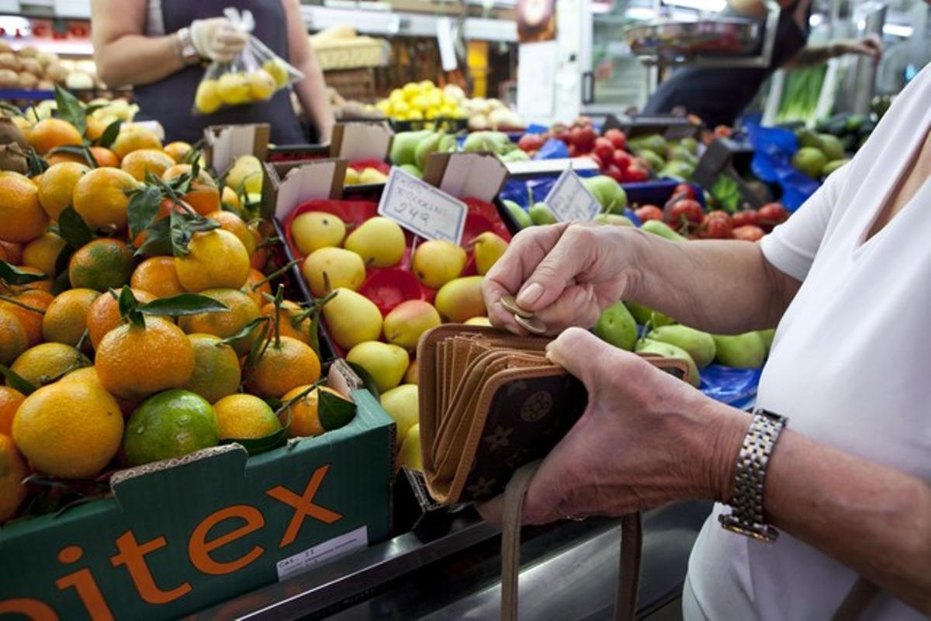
Between the plastic bag of lemons and the orange at (69,429), which is further from where the shot was taken? Reply in plain English. -> Of the two, the orange at (69,429) and the plastic bag of lemons, the farther is the plastic bag of lemons.
Does the price tag on stick at (423,208) appear deeper in the image than the surface at (102,6)? Answer yes or no. -> no
Find the depth of the pear at (687,341). Measure in cm. A rough figure will do. Reply in plain English. -> In this image, the depth of the pear at (687,341) is roughly 89 cm.
Calculate the distance from the pear at (687,341) to the plastic bag of lemons at (243,74). Measure in cm. A rough figure will do. Reply in plain English. -> The direct distance between the pear at (687,341) and the plastic bag of lemons at (243,74) works out to 80 cm.
Let me know the depth of the surface at (905,137). Measure in cm. A rough figure will do. Reply in plain English. -> The surface at (905,137) sits 55 cm from the camera.
